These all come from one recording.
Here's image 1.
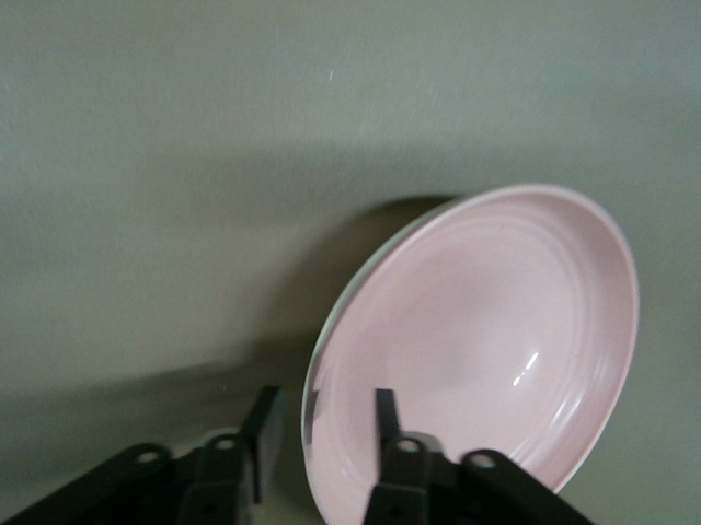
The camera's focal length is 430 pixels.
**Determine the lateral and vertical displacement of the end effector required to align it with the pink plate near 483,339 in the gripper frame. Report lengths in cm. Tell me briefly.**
7.6 centimeters right and 2.1 centimeters up in the gripper's frame.

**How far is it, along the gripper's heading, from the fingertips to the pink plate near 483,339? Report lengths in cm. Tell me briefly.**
Around 5.4 centimeters forward.

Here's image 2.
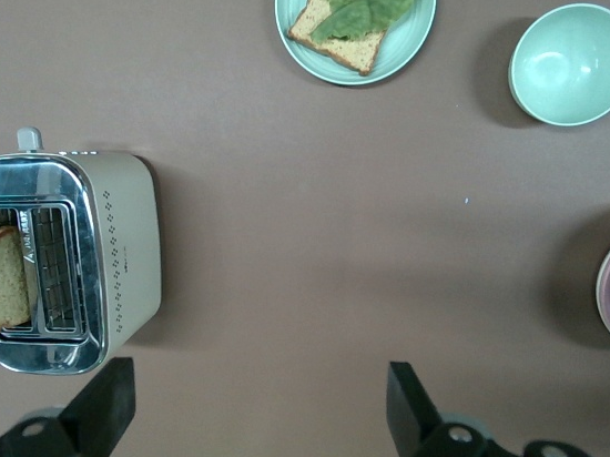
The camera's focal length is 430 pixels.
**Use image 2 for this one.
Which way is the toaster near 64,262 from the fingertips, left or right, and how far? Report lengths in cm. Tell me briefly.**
Roughly 24.9 centimeters left.

